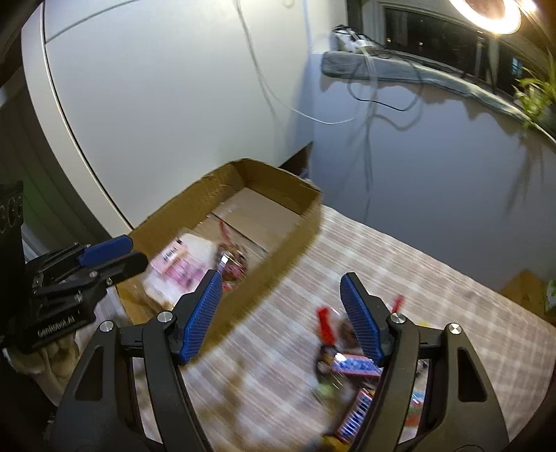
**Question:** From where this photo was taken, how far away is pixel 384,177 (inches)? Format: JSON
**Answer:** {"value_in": 24.5}

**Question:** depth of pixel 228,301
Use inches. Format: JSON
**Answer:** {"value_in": 7.3}

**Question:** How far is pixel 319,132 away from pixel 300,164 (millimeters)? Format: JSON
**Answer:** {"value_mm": 151}

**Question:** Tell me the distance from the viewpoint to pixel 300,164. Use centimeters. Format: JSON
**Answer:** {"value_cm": 79.1}

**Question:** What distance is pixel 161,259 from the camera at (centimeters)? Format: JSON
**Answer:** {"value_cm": 21.9}

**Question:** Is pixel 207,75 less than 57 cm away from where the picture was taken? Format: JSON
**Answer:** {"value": true}

